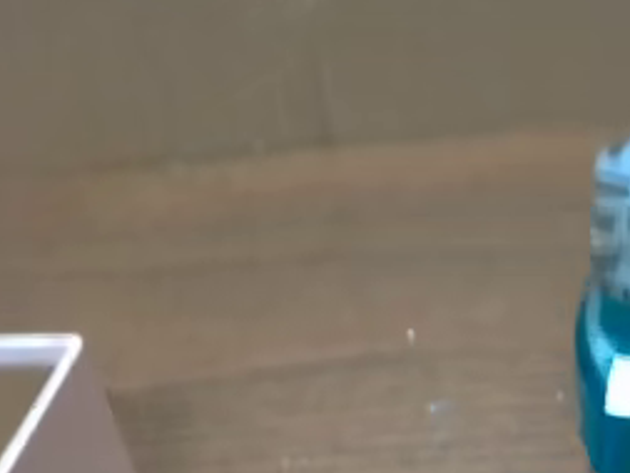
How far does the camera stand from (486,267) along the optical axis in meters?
0.466

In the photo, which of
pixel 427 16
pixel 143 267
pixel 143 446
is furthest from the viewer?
pixel 427 16

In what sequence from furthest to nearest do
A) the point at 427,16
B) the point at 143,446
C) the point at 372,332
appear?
the point at 427,16 → the point at 372,332 → the point at 143,446

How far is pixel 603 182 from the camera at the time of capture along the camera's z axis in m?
0.189

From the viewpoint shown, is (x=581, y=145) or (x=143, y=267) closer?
(x=143, y=267)

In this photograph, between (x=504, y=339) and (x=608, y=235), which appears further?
(x=504, y=339)

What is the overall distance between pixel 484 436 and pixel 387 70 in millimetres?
323

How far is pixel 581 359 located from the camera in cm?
20.8

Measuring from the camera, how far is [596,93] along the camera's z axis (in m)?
0.585

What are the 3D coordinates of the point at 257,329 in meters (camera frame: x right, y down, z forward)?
(-0.031, 0.052, 0.451)

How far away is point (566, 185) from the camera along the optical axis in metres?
0.530

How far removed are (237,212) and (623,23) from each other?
0.983 feet

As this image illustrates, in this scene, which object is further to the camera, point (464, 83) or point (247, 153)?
point (247, 153)

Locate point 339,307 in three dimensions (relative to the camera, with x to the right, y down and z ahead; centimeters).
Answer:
(1.5, 4.0, 45.6)

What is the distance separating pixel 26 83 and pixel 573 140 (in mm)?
421

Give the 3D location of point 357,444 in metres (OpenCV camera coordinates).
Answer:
(0.020, 0.094, 0.364)

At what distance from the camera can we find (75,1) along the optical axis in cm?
60.0

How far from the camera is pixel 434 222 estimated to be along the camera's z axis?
517mm

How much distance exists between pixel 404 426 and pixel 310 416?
0.047m

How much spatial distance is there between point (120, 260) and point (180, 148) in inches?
5.66

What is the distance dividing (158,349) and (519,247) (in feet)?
0.711

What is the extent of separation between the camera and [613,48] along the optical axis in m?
0.567

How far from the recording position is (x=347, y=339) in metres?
0.431
